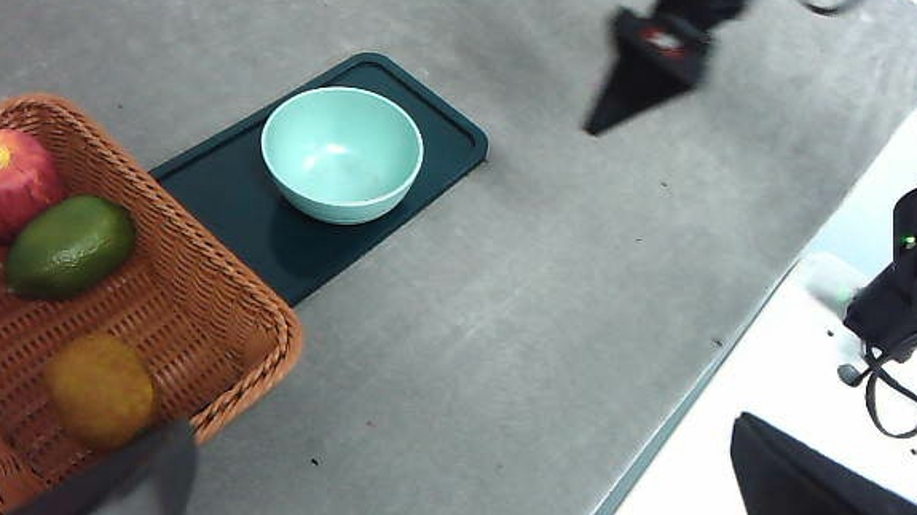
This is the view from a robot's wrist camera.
depth of the wicker basket at (216, 310) ... 48.2 centimetres
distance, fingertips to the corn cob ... no corn cob in view
green fruit in view ... Y
